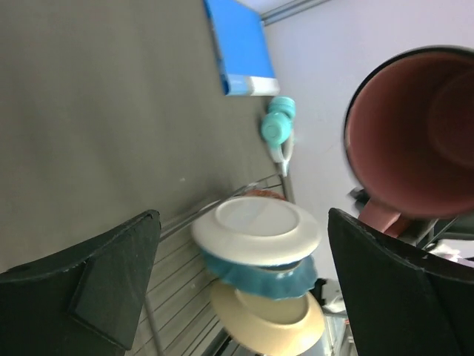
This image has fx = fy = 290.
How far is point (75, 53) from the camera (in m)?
0.361
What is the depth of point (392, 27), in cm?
77.7
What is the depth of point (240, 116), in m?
0.715
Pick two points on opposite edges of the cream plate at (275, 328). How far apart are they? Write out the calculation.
Actual size ≈ 17.8 cm
Opposite edges: (217, 314), (323, 328)
Size in the image = √((323 - 217)² + (328 - 314)²) = 107 px
